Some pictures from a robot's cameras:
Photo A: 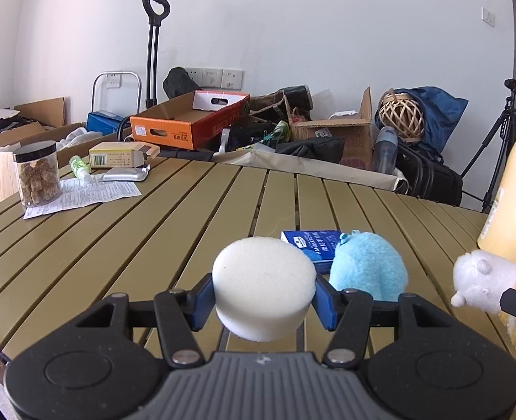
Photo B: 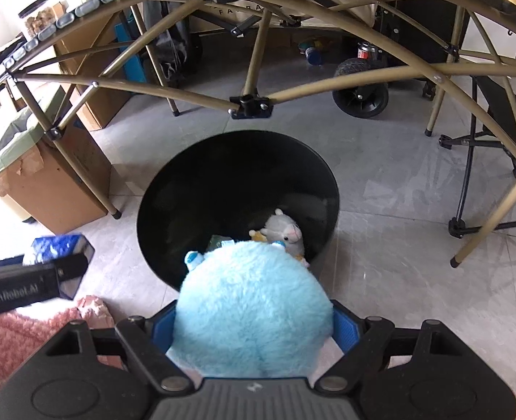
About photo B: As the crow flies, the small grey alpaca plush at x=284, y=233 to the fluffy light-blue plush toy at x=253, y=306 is 318 mm.
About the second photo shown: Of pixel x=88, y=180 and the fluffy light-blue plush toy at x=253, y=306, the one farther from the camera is pixel x=88, y=180.
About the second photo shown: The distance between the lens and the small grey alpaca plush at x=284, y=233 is 419 mm.
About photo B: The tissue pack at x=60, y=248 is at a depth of 155 mm.
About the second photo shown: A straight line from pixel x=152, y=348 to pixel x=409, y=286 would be 523 mm long.
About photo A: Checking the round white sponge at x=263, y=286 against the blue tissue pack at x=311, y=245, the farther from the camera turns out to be the blue tissue pack.
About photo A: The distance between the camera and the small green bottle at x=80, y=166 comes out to 434 mm.
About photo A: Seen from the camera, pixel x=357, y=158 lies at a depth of 700 mm.
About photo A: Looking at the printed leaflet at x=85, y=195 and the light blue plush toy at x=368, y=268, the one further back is the printed leaflet.
